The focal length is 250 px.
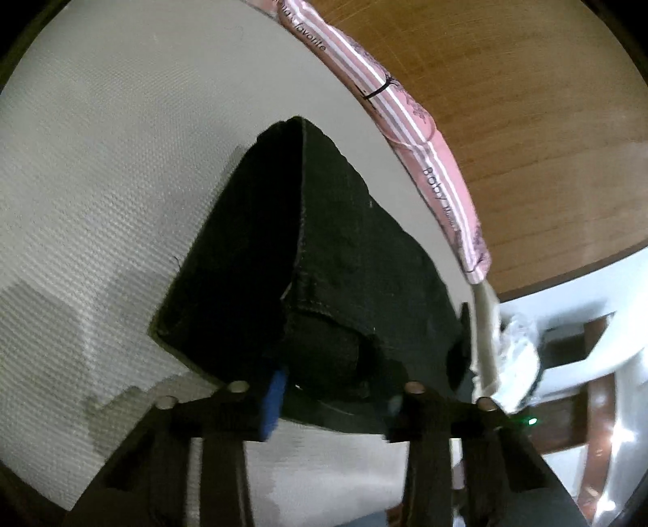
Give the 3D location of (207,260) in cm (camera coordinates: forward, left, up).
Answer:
(12.7, 6.5, 0.7)

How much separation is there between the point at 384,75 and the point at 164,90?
0.393 metres

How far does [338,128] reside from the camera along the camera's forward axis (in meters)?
0.293

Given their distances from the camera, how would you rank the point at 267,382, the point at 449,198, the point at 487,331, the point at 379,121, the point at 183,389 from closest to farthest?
the point at 267,382 → the point at 183,389 → the point at 379,121 → the point at 449,198 → the point at 487,331

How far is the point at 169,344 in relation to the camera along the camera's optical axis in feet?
0.345

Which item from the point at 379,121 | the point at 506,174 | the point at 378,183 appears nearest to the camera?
the point at 378,183

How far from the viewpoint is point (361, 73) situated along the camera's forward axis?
13.04 inches

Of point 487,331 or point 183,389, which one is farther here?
point 487,331

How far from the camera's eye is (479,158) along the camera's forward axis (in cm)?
56.4

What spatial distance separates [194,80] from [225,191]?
0.385 feet

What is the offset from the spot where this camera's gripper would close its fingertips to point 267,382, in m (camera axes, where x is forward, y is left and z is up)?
(-0.050, 0.020, -0.003)

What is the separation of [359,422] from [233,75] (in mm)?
340

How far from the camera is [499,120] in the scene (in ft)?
1.468

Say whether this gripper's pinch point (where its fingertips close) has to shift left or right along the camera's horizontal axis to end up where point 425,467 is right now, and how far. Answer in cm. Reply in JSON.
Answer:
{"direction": "right", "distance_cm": 2.5}

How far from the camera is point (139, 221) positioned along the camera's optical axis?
10.4cm

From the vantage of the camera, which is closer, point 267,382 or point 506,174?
point 267,382

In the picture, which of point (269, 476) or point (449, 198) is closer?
point (269, 476)

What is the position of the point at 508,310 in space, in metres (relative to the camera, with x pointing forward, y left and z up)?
(1.060, -0.979, -0.196)

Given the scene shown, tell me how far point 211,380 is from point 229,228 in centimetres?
8.8

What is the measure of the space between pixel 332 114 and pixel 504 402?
142.7 cm

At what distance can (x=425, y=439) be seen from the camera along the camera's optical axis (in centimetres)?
5.4

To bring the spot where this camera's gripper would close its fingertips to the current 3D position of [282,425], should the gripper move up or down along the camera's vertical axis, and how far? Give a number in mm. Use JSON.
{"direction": "down", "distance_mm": 64}

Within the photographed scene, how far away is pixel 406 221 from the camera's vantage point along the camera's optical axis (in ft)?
1.279

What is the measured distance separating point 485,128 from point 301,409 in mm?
741

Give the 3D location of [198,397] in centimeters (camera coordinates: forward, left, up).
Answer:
(10.9, 6.7, -6.6)

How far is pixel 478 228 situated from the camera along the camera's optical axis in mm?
637

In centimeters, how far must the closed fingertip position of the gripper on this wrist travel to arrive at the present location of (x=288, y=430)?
7.5
